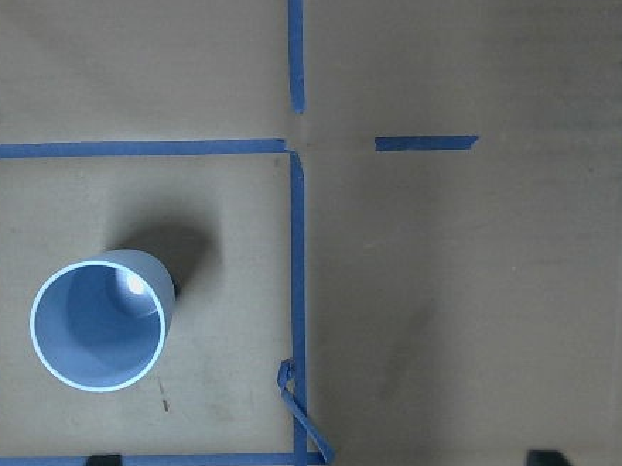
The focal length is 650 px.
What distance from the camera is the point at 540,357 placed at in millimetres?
502

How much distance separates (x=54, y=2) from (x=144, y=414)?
309 millimetres

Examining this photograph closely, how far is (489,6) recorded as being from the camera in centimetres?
46.0

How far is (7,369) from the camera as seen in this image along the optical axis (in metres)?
0.49

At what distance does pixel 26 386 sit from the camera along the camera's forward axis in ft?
1.60

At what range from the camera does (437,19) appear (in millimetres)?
459

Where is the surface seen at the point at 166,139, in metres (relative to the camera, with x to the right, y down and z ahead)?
(-0.104, -0.068, 0.464)

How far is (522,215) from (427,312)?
0.325 feet

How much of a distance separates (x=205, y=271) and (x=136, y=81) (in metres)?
0.15

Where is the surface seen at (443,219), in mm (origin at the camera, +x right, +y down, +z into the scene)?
(96, -10, 482)

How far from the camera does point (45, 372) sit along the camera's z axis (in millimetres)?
488

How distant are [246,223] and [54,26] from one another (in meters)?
0.19

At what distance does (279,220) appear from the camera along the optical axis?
1.565 feet

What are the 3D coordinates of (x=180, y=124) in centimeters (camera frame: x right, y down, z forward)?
(-9.4, -7.7, 46.3)

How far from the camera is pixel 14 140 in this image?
45.9 centimetres

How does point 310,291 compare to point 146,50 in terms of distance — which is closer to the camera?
point 146,50

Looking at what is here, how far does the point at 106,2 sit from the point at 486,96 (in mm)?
276

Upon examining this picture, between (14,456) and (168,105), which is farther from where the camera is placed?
(14,456)

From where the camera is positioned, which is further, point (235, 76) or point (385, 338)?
point (385, 338)

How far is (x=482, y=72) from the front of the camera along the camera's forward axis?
0.47m

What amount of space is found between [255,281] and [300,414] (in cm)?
10.8
